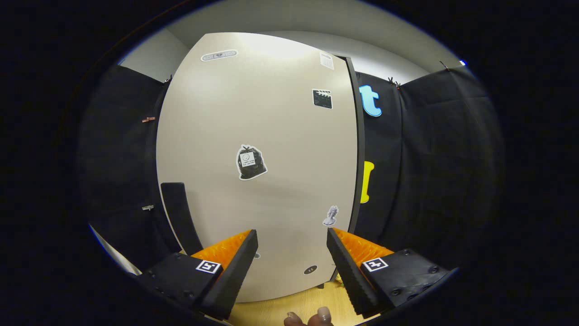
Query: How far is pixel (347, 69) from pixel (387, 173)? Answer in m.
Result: The estimated distance from pixel (387, 173) to pixel (347, 69) is 0.841 meters.
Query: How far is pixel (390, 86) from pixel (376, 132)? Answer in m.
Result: The estimated distance from pixel (376, 132) to pixel (390, 86) is 0.562 meters.
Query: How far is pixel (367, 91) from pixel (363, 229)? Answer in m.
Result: The estimated distance from pixel (363, 229) to pixel (367, 91) is 1.118 meters.
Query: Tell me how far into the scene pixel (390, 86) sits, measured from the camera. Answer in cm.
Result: The estimated depth of pixel (390, 86) from the camera is 82.6 centimeters.
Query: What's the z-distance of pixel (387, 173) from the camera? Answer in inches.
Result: The distance from the camera to pixel (387, 173) is 34.0 inches.
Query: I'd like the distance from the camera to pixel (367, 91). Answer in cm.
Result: Looking through the camera, pixel (367, 91) is about 80.6 centimeters away.
